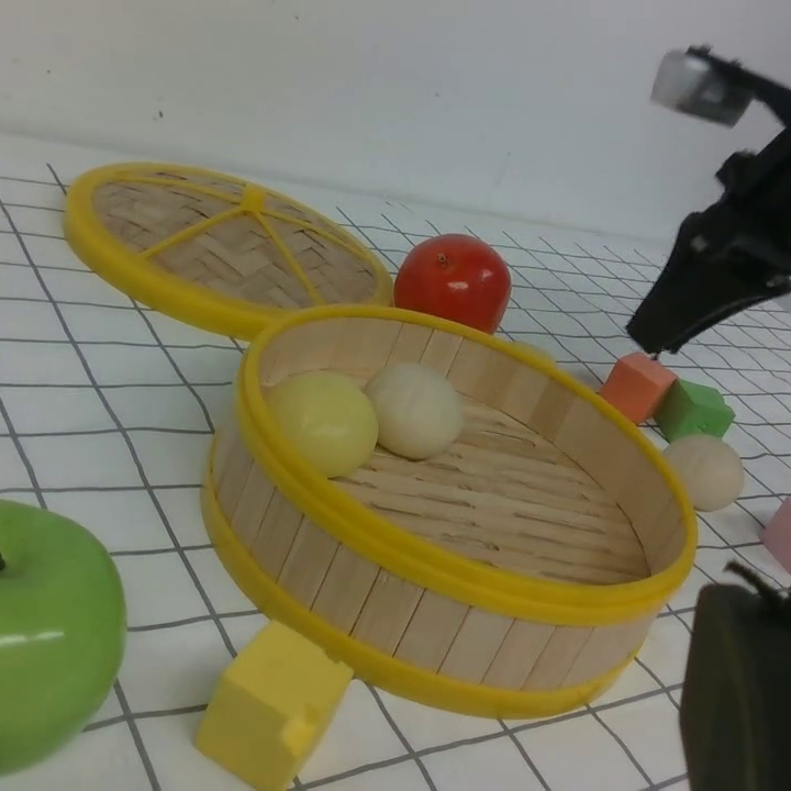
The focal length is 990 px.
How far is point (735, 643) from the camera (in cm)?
10.1
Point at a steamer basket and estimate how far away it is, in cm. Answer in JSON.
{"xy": [475, 569], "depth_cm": 35.7}
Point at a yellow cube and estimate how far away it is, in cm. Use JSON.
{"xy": [279, 690], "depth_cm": 32.0}
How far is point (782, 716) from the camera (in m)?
0.089
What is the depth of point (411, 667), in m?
0.380
